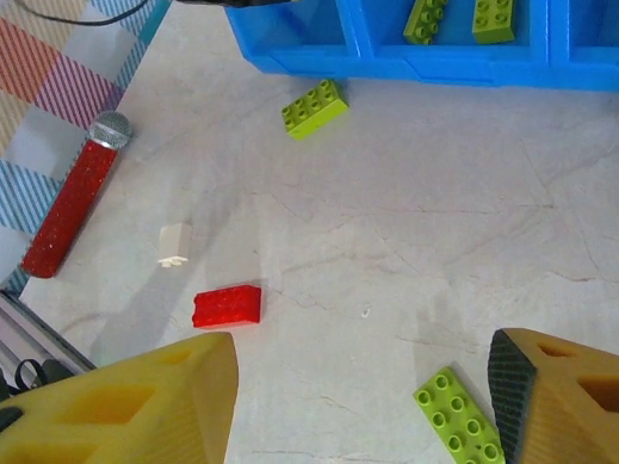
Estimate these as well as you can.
- If the gripper moved a little to the right in this view, would it get closer to the red lego at 233,305? Return JSON.
- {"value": "no"}
- If the lime green lego at 458,421 tows the red lego at 233,305 behind it, which way is the pair heading in the image, left or right? Return JSON.
- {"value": "right"}
